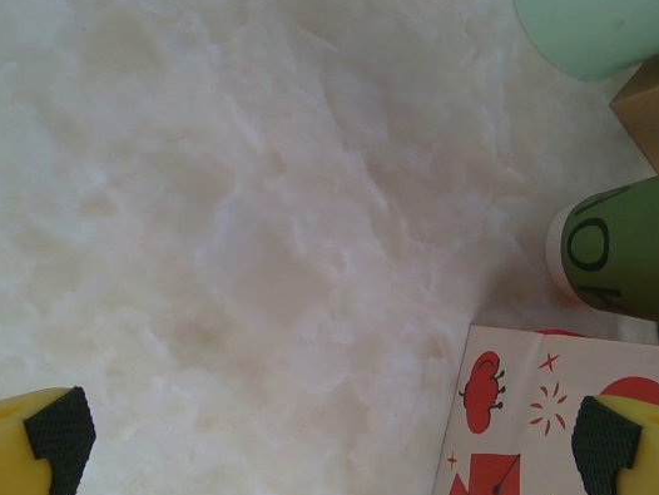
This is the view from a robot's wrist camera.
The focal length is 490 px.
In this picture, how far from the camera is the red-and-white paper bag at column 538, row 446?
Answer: Around 0.186 m
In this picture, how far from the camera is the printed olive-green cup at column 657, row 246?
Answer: Around 0.208 m
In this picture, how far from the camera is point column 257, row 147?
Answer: Around 0.226 m
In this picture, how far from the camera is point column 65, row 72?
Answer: Around 0.200 m
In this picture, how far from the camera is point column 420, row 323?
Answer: Around 0.249 m
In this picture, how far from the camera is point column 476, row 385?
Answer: Around 0.236 m
